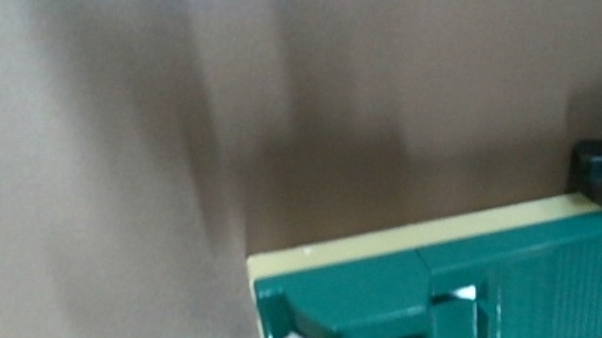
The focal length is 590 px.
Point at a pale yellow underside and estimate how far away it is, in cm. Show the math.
Position in the image: (563, 207)
Edge pixels: (247, 270), (585, 199)
Apparent size = √((585 - 247)² + (270 - 199)²) = 345 px
True size ≈ 11.6 cm
Distance = focal length · true size / apparent size = 590 · 11.6 / 345 = 19.8 cm
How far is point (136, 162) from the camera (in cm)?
17.3
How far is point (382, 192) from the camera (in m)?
0.191
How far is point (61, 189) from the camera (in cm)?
17.2
